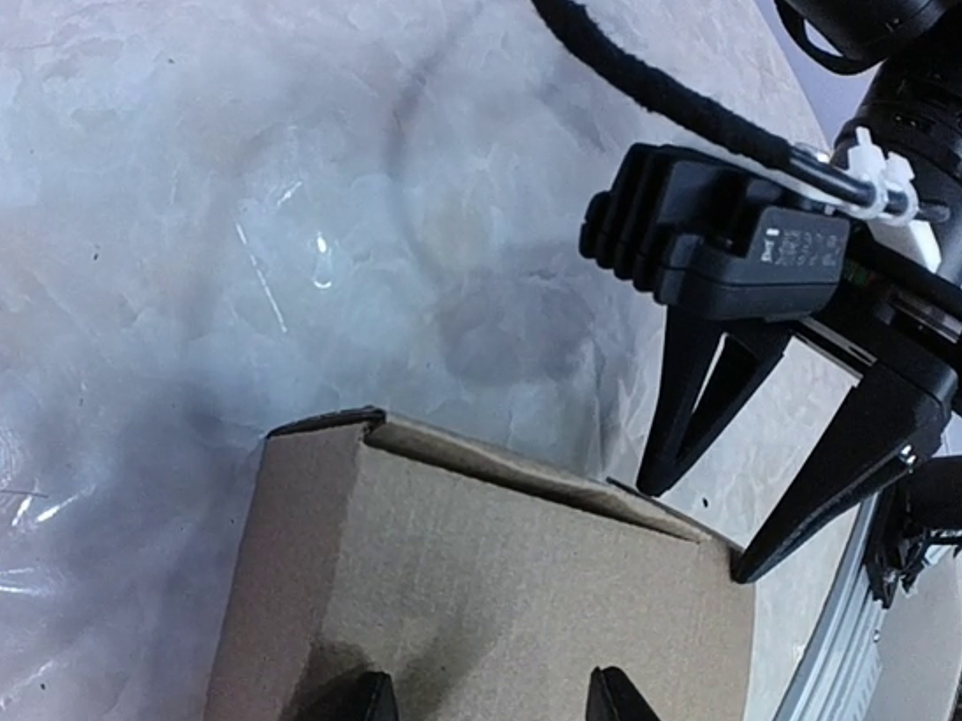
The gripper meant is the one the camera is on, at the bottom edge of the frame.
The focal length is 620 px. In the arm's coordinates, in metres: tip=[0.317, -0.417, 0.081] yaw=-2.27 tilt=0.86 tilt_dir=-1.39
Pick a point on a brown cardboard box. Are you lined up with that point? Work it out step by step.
Brown cardboard box: pixel (415, 553)
Where the gripper would land, going straight down: (452, 680)
Gap right in the image ≈ -0.007 m
Gap up in the image ≈ 0.024 m
Image right, in the arm's axes = (cos(yaw), sin(yaw)) = (cos(-2.27), sin(-2.27)) = (-0.644, -0.765)
Image up, in the arm's axes = (-sin(yaw), cos(yaw)) = (0.765, -0.644)
Move = gap right × image right + gap up × image up = -0.007 × (-0.644, -0.765) + 0.024 × (0.765, -0.644) = (0.023, -0.010) m
Target = tip + move = (0.317, -0.417) + (0.023, -0.010) = (0.340, -0.427) m
Length of the move = √(0.023² + (-0.010)²) = 0.025 m
Lined up (within 0.02 m)? 0.025 ≥ 0.02, so no
